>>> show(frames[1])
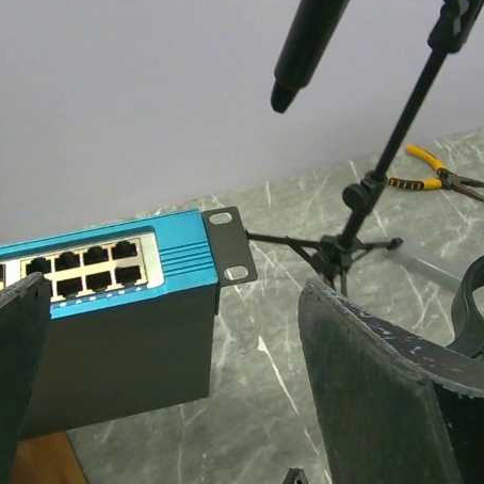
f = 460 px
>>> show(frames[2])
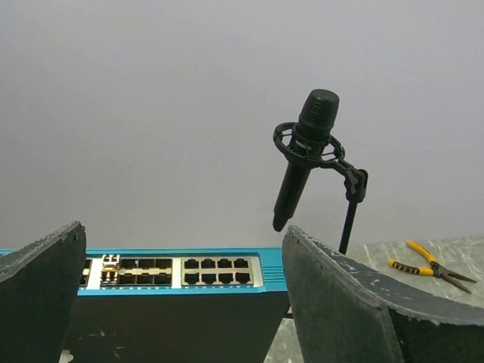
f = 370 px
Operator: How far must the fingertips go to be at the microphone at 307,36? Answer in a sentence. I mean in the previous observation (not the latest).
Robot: It's 237 mm.
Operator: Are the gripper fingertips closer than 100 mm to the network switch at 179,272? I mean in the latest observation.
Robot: nope
